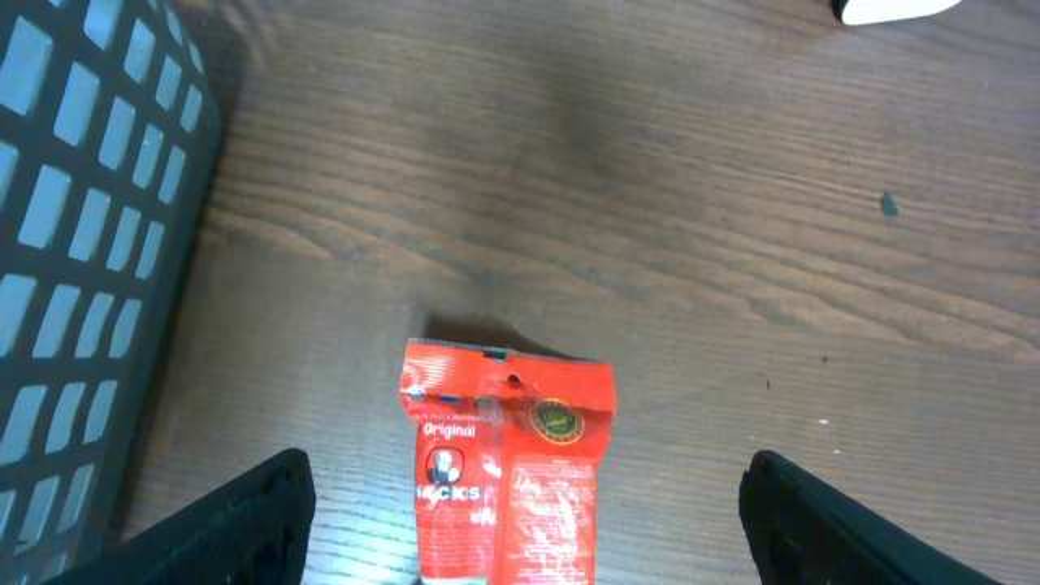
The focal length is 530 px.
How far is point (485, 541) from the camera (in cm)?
23.9
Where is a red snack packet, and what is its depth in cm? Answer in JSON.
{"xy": [511, 411], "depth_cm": 25.6}
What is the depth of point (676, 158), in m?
0.32
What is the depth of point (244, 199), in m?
0.29
